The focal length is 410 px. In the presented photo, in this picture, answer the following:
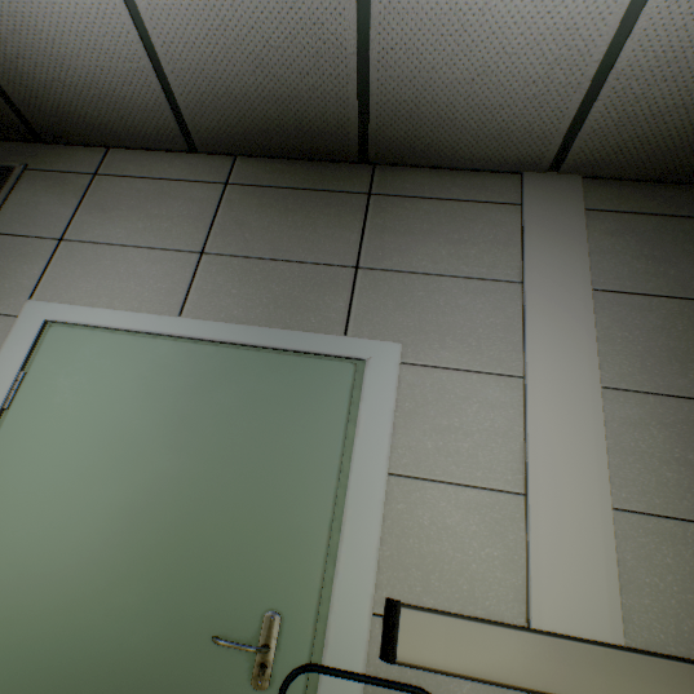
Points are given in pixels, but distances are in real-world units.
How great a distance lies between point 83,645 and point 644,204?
3.11 metres

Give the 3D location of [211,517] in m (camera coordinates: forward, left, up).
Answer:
(1.55, 0.53, -0.66)

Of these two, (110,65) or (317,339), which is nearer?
(317,339)

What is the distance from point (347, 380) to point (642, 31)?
1.75 metres

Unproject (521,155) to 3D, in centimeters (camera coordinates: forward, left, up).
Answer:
(219, -89, 97)

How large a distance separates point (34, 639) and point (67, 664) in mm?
162

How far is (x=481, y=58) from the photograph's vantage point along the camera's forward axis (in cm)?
182

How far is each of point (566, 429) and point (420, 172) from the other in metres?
1.53

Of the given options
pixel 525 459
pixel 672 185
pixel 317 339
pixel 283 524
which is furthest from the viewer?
pixel 672 185

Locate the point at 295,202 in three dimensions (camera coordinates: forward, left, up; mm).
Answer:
(2287, 287, 785)

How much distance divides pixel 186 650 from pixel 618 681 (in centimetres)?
141

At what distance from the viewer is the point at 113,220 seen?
2281 mm

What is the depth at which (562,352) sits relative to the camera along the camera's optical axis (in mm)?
1806

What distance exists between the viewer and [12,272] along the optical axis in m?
2.15

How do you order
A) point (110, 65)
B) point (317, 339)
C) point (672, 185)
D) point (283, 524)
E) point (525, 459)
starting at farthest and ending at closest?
point (672, 185)
point (110, 65)
point (317, 339)
point (525, 459)
point (283, 524)

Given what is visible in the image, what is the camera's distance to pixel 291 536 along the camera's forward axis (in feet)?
4.96

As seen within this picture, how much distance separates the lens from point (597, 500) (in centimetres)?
154

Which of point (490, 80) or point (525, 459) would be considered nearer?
point (525, 459)

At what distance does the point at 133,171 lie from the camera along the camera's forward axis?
2444 millimetres

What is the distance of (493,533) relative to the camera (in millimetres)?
1526

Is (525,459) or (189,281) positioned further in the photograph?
(189,281)

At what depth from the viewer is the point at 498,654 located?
1323mm

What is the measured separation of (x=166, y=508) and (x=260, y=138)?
1.94 meters
